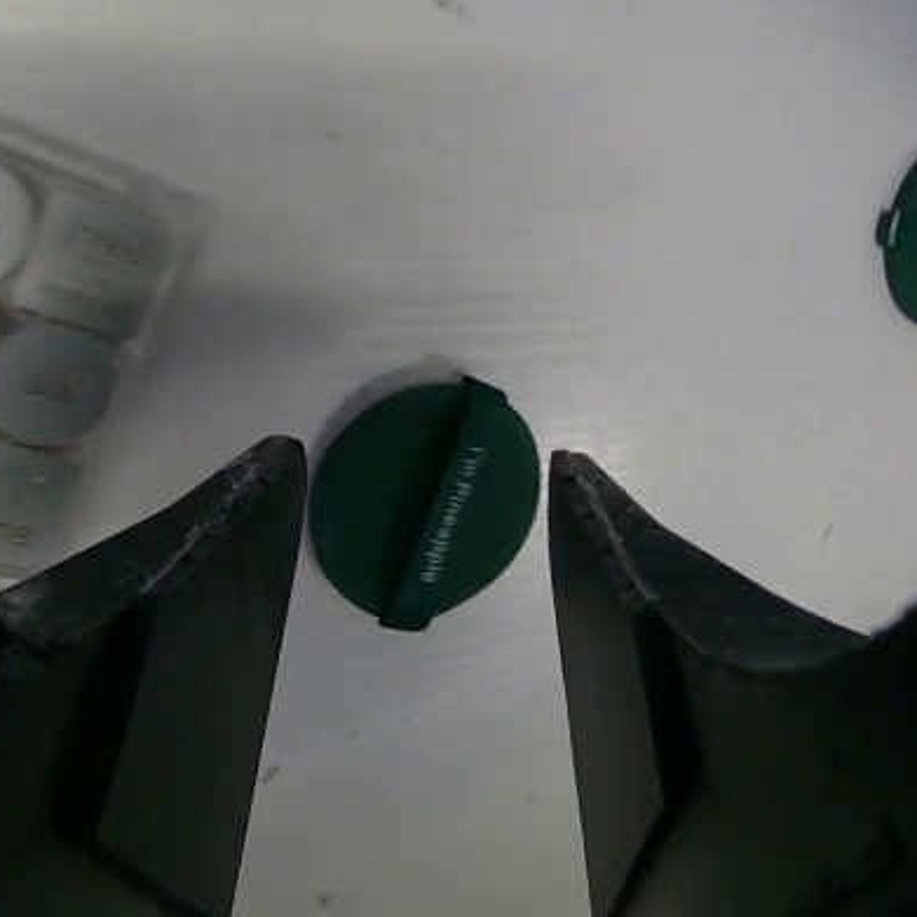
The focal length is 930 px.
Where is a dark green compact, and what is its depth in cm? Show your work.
Location: (428, 484)
Endpoints: (326, 575), (523, 423)
Span in the image = √((523 − 326)² + (575 − 423)²) = 249 px
Actual span ≈ 5.1 cm
Depth = focal length × actual span / span in the image = 930 × 5.1 / 249 = 19.0 cm
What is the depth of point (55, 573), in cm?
9.1
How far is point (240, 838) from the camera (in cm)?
11.5
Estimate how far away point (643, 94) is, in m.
0.20
